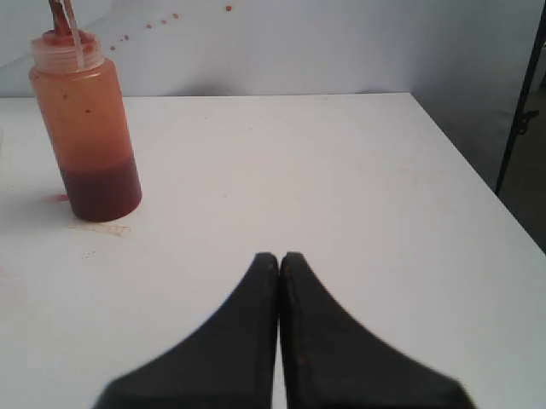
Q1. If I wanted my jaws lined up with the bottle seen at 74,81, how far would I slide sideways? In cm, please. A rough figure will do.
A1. left by 16

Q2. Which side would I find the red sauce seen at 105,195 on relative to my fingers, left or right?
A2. left

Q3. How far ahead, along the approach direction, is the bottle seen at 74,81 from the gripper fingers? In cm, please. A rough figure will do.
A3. 26

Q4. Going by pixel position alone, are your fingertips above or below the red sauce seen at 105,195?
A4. below

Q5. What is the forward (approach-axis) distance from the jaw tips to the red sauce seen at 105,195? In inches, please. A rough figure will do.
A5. 11

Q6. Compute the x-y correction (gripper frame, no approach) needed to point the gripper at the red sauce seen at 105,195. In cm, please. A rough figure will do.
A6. left by 16 and down by 8

